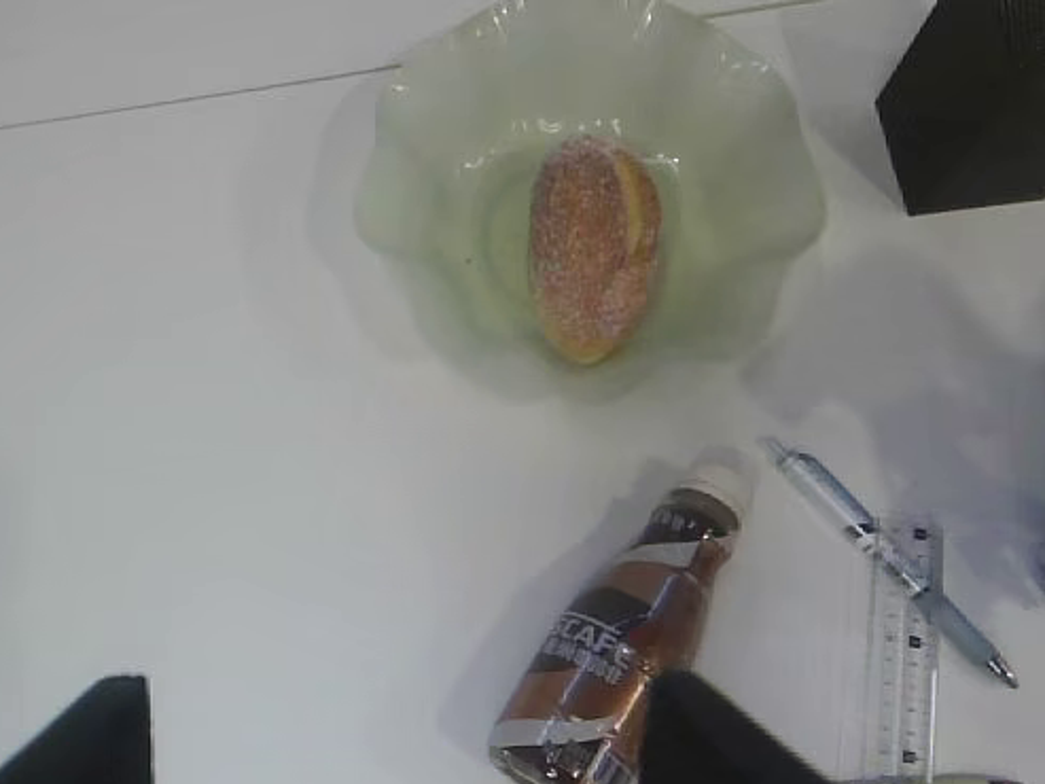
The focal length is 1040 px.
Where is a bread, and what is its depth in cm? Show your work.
Pixel: (594, 200)
Opposite edges: (588, 364), (599, 139)
Span in pixels = sqrt((599 - 588)^2 + (364 - 139)^2) = 225 px
True span ≈ 10.7 cm
Distance = focal length * true span / span in pixels = 1040 * 10.7 / 225 = 49.5 cm
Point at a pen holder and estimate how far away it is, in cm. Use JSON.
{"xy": [965, 100], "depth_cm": 48.0}
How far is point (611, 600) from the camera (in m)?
0.441
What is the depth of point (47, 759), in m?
0.097
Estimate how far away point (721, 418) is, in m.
0.512
